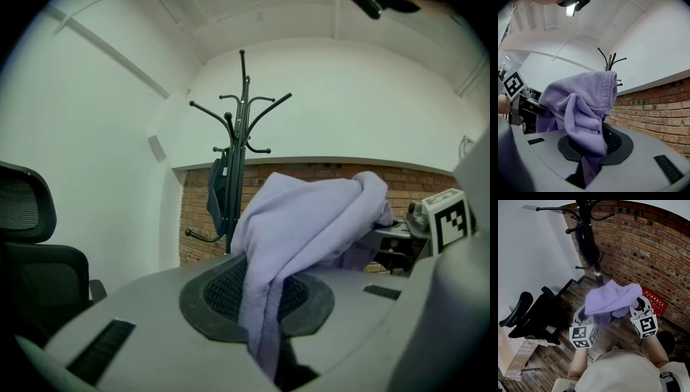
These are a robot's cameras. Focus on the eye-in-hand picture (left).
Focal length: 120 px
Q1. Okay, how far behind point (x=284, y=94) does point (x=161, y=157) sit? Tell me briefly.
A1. 0.267 metres more distance.

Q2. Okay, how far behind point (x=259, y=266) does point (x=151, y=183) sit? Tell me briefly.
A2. 0.813 metres more distance.

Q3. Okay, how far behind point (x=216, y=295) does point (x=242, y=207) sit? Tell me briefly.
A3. 0.755 metres more distance.

